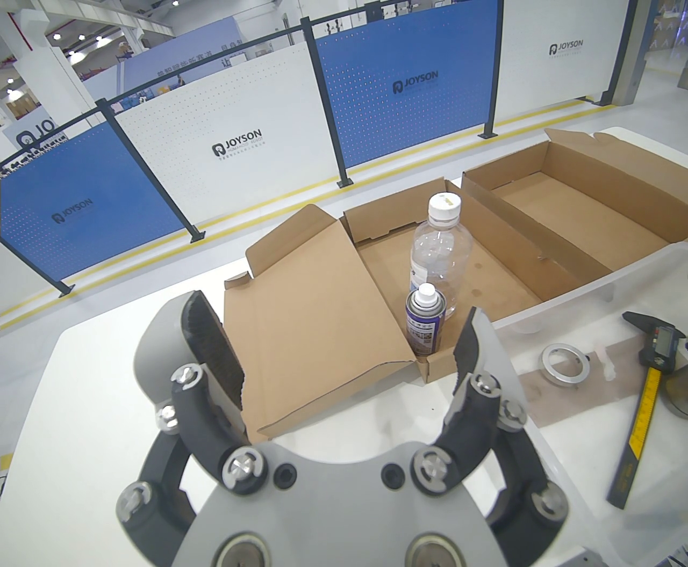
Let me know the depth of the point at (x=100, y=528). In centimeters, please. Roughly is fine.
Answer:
I'd say 29 cm.
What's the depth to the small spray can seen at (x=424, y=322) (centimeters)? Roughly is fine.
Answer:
29 cm or so.
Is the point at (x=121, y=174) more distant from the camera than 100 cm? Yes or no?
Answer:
yes
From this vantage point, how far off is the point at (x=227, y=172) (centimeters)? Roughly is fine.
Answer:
212 cm, roughly.
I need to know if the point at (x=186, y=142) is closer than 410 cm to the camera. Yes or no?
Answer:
yes
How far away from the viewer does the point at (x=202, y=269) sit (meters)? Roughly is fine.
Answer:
2.04 m, roughly.
